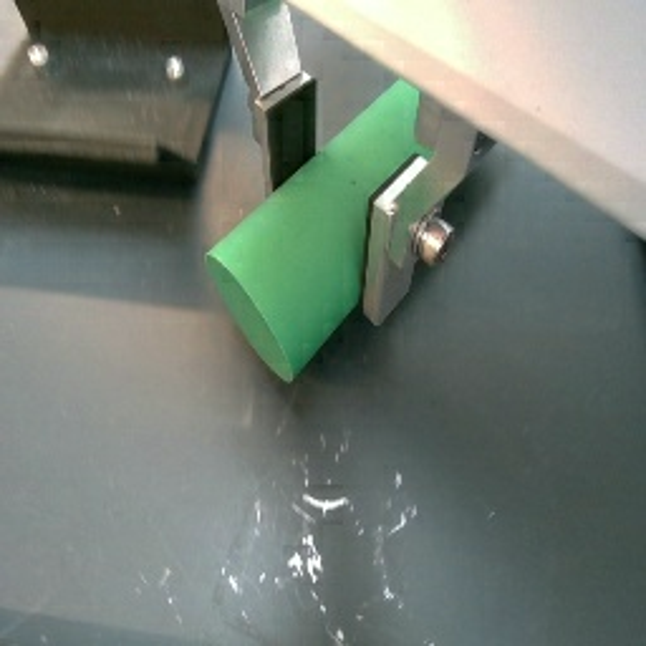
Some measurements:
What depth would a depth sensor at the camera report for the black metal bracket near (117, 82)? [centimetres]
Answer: About 20.9 cm.
